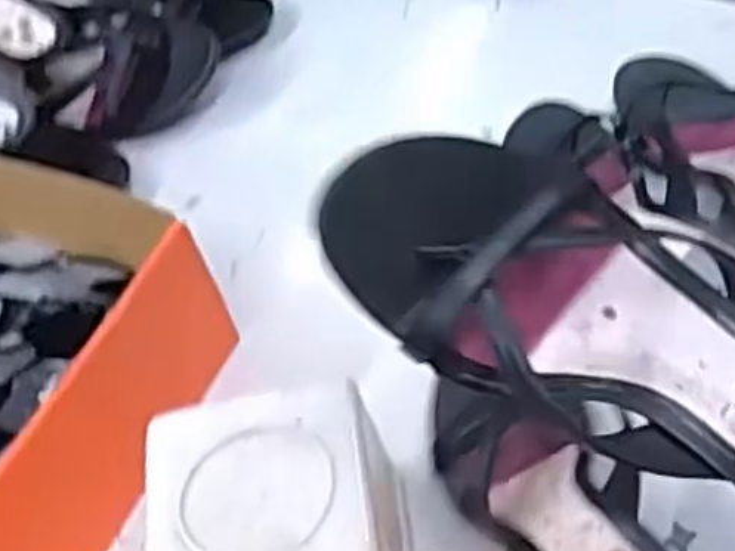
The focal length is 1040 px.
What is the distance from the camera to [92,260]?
25.43 inches

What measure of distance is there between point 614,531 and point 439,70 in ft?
1.42

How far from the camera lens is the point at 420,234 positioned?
0.38 meters

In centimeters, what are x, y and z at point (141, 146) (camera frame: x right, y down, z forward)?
(-15.1, -9.0, 77.3)

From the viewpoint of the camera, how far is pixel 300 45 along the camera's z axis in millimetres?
830

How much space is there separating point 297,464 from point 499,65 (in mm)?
421

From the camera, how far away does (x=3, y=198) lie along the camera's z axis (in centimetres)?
67.3

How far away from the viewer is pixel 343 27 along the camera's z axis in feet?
2.74

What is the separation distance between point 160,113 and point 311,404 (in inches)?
13.89

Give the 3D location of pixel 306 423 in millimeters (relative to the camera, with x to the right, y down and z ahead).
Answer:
(-25, 67, 489)

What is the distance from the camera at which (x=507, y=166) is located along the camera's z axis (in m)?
0.38

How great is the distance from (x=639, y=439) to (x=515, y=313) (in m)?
0.07

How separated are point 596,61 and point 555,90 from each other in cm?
4.2

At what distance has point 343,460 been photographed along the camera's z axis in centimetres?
47.1

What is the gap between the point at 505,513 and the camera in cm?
52.0

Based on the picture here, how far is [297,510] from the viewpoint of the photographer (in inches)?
18.16

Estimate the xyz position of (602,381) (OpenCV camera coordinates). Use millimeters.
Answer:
(86, 39, 372)
